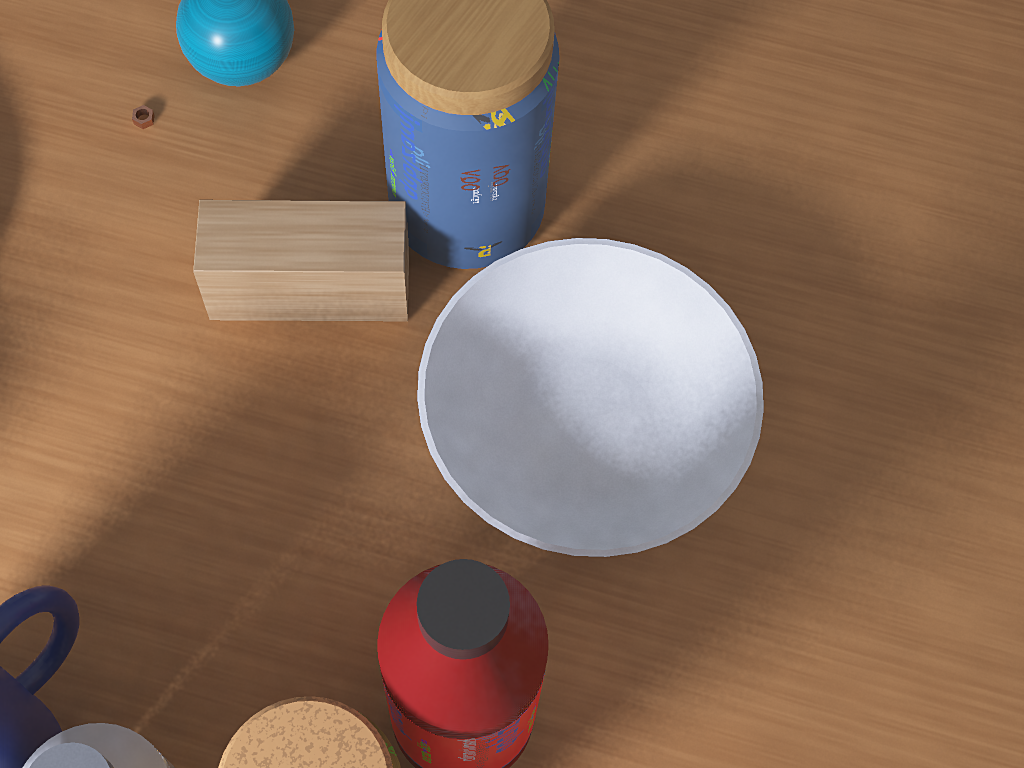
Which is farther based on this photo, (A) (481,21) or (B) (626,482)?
(B) (626,482)

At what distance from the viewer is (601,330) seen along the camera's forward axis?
2.359ft

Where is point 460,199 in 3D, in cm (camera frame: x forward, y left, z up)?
(67.2, 2.2, 8.0)

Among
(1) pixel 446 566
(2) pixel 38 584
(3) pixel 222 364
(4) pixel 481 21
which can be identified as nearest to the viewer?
(1) pixel 446 566

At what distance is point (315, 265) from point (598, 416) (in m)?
0.145

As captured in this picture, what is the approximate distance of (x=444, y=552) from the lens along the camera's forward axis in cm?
68.1

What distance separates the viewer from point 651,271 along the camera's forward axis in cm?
70.4

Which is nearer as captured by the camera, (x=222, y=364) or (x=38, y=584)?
(x=38, y=584)

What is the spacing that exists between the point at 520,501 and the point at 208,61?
260mm

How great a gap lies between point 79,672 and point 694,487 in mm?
275

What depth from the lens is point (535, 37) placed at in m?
0.618

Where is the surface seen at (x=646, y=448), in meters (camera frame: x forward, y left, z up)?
(0.700, -0.061, -0.029)

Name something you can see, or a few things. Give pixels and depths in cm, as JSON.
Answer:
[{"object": "jar", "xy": [468, 122], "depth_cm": 62.2}, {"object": "block", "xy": [303, 260], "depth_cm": 68.1}]

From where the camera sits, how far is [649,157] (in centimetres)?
76.6

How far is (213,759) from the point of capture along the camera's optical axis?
0.643 meters

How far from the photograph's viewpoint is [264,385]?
71.1 cm

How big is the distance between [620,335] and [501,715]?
0.237 meters

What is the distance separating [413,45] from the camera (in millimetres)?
615
